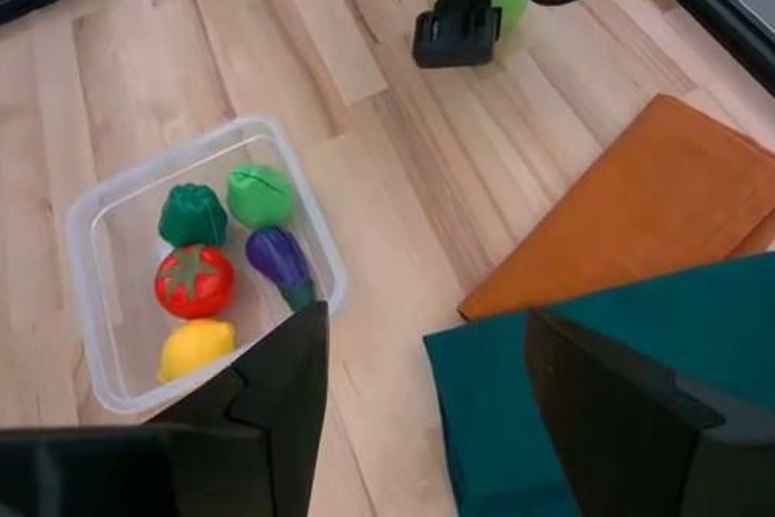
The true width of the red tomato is 5.4 cm.
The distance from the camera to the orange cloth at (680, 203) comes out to 34.8 cm.
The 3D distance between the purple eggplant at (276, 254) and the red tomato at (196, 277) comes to 5.5 cm.
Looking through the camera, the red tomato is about 34.4 cm away.
